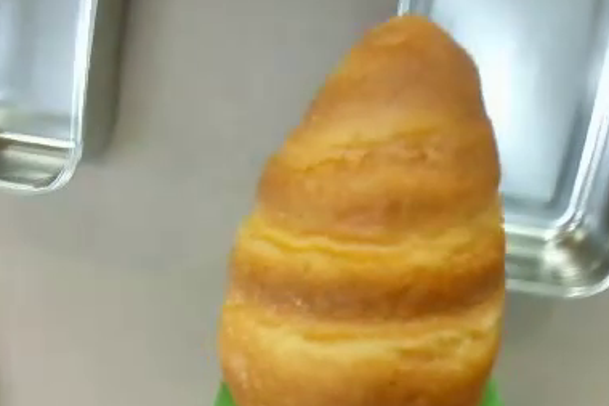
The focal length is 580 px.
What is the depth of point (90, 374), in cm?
36.6
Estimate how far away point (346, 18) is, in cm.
27.8
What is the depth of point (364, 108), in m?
0.102
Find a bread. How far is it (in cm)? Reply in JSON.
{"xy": [366, 283], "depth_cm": 10.0}
